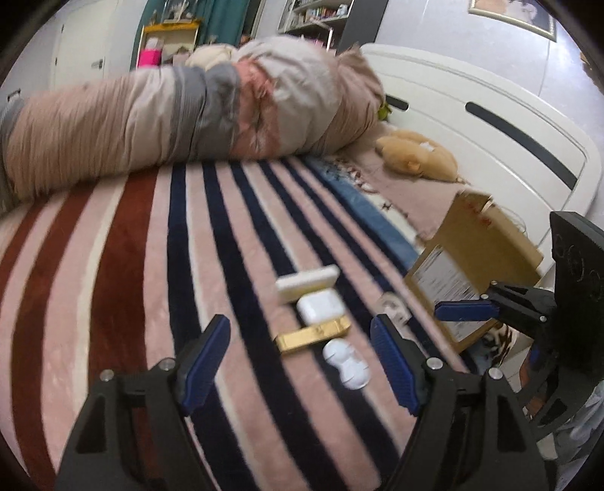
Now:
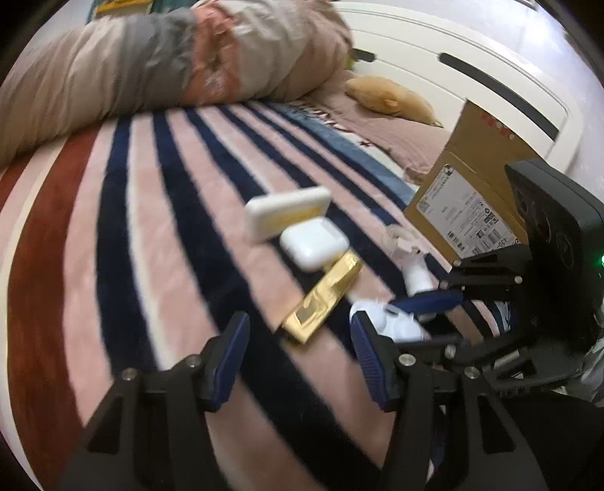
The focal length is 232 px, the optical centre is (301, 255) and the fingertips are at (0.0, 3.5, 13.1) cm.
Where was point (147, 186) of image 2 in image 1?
[204, 248]
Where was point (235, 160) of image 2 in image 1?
[272, 230]
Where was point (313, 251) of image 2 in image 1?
[317, 315]
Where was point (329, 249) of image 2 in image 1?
[328, 315]
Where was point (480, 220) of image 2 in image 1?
[460, 293]
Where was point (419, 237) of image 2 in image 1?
[409, 303]
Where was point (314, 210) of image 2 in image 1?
[324, 285]
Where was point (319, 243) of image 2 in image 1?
[322, 310]
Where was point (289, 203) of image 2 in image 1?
[306, 280]
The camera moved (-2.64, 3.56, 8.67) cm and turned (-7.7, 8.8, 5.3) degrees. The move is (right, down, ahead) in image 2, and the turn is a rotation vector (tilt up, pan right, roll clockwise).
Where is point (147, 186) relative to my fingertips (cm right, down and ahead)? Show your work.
Match in image 1: (204, 248)
Lens distortion: too large to triangulate
Estimated depth ≈ 18.6 cm
Right of the camera ≈ -15.4 cm
Down from the camera ≈ -6.9 cm
Offset = (right, down, depth) - fingertips = (-15.4, -6.9, 18.6) - (0.0, 3.5, 13.1) = (-15.4, -10.4, 5.5) cm
Is that point where the fingertips would close? no
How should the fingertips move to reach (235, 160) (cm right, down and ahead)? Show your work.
Match in image 1: (272, 230)
Lens distortion: too large to triangulate
Estimated depth ≈ 25.8 cm
Right of the camera ≈ -8.1 cm
Down from the camera ≈ -11.6 cm
Offset = (right, down, depth) - fingertips = (-8.1, -11.6, 25.8) - (0.0, 3.5, 13.1) = (-8.1, -15.1, 12.7) cm
Is that point where the fingertips would close? no
